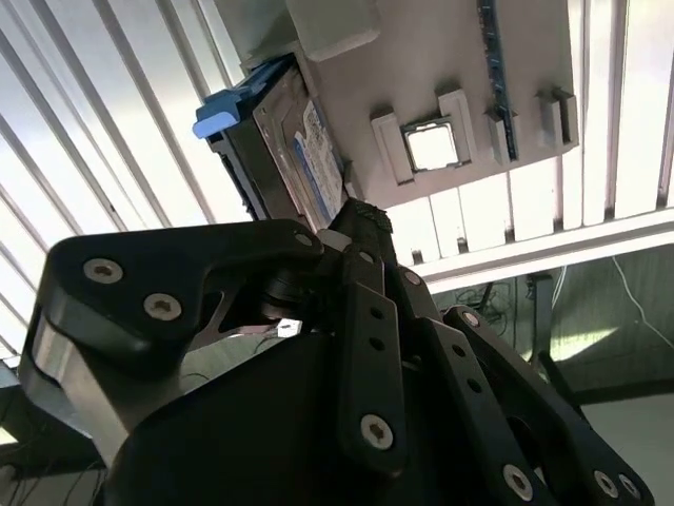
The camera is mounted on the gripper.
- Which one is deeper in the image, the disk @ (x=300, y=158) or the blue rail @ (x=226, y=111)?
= disk
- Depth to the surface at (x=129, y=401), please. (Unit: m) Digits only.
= 0.065
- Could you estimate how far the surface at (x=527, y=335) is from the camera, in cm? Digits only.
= 150.9
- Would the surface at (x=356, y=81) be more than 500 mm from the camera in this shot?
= No.
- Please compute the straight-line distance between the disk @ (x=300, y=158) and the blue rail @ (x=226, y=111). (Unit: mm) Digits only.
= 55
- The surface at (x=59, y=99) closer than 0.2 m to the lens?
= No.
